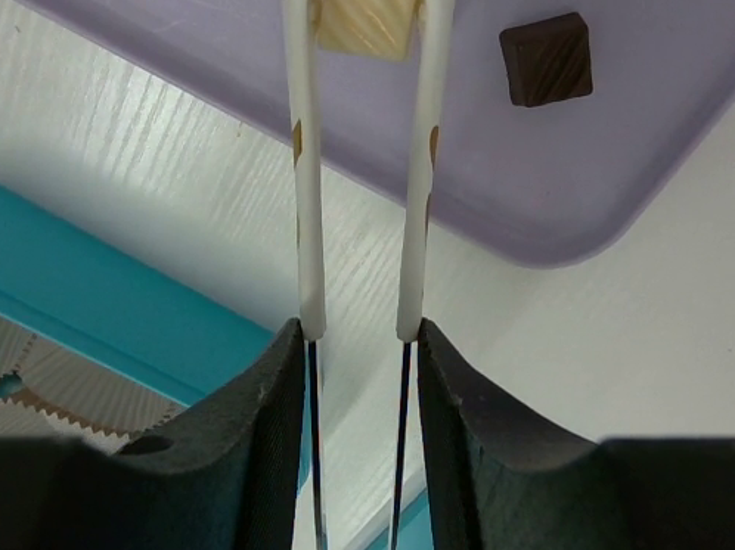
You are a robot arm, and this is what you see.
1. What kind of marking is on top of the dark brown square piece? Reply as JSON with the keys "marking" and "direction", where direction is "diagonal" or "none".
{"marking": "ridges", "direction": "diagonal"}
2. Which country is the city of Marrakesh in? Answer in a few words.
Morocco
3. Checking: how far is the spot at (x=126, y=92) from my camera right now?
~210 mm
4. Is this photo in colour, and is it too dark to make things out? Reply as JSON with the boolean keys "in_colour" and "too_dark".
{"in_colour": true, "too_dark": false}
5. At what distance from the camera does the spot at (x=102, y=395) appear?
~245 mm
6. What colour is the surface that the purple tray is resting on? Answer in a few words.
White or off-white
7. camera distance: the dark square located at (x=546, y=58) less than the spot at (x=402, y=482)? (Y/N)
Y
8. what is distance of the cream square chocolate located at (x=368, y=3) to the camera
~128 mm
